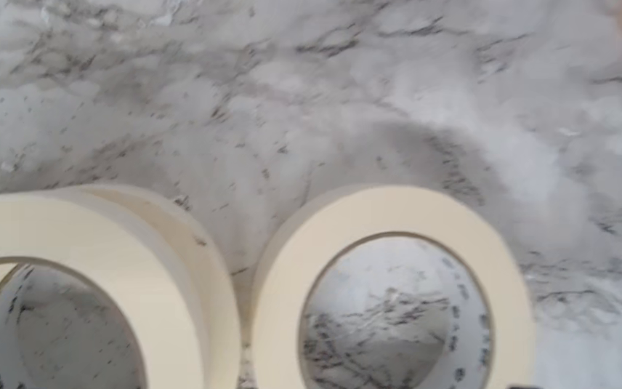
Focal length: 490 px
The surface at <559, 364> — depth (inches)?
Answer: 10.0 in.
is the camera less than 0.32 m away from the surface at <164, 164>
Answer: Yep.
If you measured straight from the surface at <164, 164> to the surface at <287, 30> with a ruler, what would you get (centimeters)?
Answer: 8.1 cm.
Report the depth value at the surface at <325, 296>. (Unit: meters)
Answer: 0.231 m.
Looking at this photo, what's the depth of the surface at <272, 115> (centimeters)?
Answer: 22.3 cm.
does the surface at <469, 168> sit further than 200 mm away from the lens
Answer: Yep.
